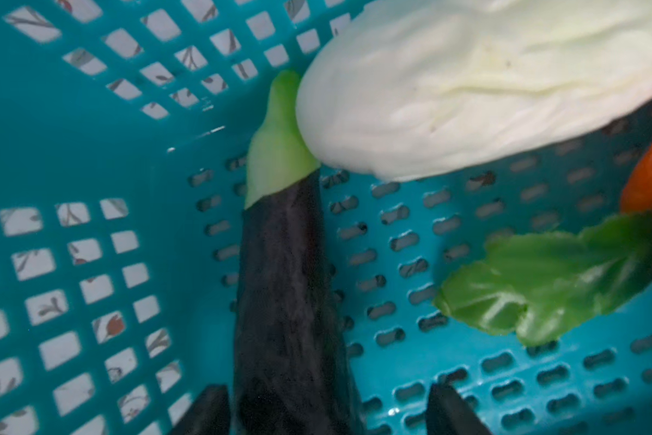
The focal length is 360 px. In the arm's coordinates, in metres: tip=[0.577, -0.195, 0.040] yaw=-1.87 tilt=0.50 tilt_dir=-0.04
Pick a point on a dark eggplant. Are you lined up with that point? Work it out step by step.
Dark eggplant: at (282, 295)
Spot straight below the gripper: (324, 406)
Offset right in the picture ≈ -0.011 m
Offset up in the picture ≈ 0.027 m
Picture right, in the arm's axes = (cos(yaw), sin(yaw)) = (cos(-1.87), sin(-1.87)) = (-0.295, -0.956)
Picture up, in the arm's axes = (-sin(yaw), cos(yaw)) = (0.956, -0.295)
Move = offset right × picture right + offset up × picture up = -0.011 × (-0.295, -0.956) + 0.027 × (0.956, -0.295) = (0.029, 0.003) m
Target = tip + move = (0.577, -0.195) + (0.029, 0.003) = (0.606, -0.192) m
Length of the move = √(0.029² + 0.003²) = 0.029 m
Lined up (within 0.02 m)? 0.029 ≥ 0.02, so no
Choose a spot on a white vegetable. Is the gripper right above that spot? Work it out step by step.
White vegetable: at (571, 24)
Spot straight below the gripper: (324, 406)
Offset right in the picture ≈ 0.055 m
Offset up in the picture ≈ 0.086 m
Picture right, in the arm's axes = (cos(yaw), sin(yaw)) = (cos(-1.87), sin(-1.87)) = (-0.295, -0.956)
Picture up, in the arm's axes = (-sin(yaw), cos(yaw)) = (0.956, -0.295)
Move = offset right × picture right + offset up × picture up = 0.055 × (-0.295, -0.956) + 0.086 × (0.956, -0.295) = (0.066, -0.078) m
Target = tip + move = (0.577, -0.195) + (0.066, -0.078) = (0.643, -0.273) m
Length of the move = √(0.066² + (-0.078)²) = 0.102 m
Lined up (within 0.02 m)? 0.102 ≥ 0.02, so no
